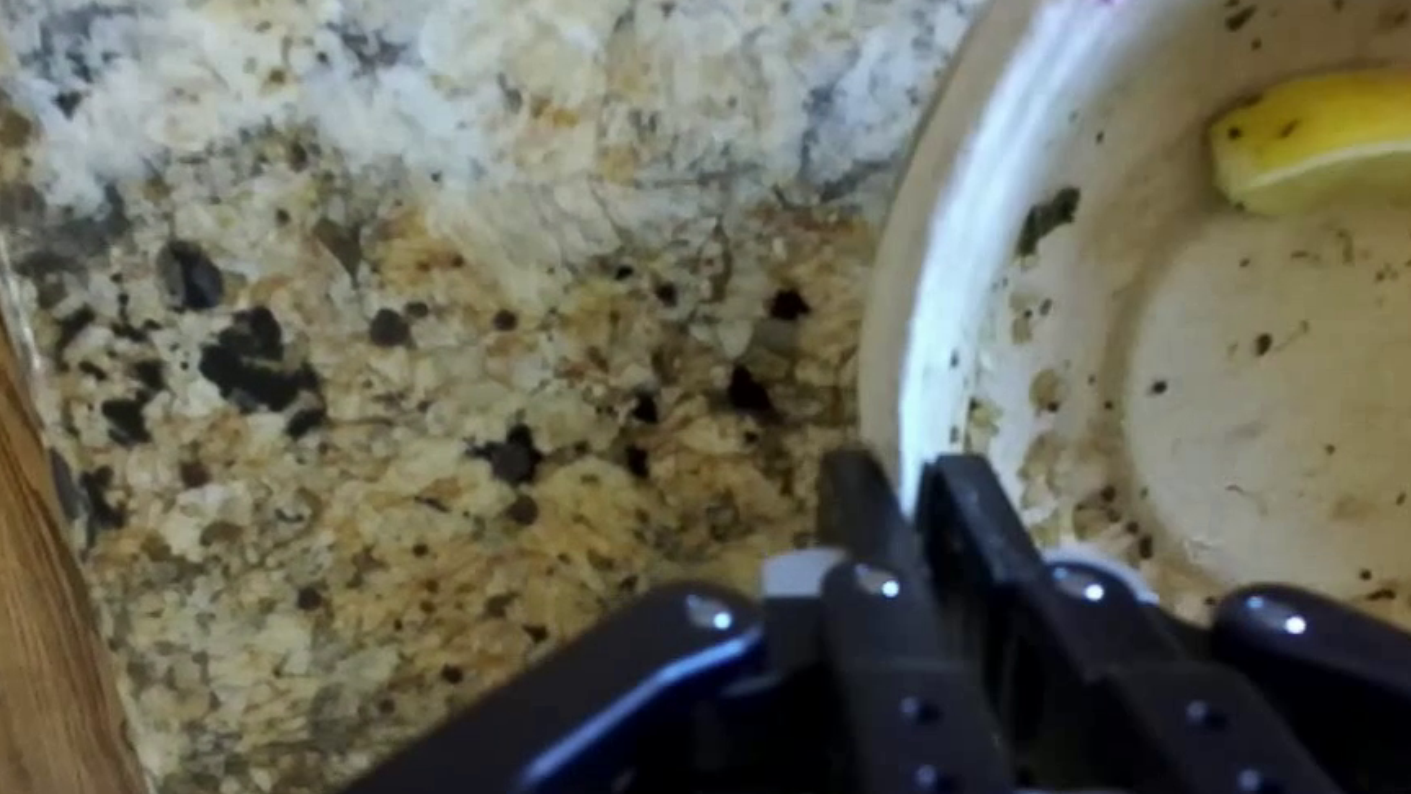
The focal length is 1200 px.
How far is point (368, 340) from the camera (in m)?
0.222
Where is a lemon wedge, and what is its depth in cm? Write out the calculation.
Location: (1384, 144)
Endpoints: (1375, 68), (1394, 194)
Size in the image = sqrt((1394 - 1375)**2 + (194 - 68)**2) = 127 px
Physical size ~ 2.2 cm
Depth = focal length * physical size / size in the image = 1200 * 2.2 / 127 = 20.8 cm
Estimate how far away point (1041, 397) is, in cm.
21.2
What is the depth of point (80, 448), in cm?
22.3
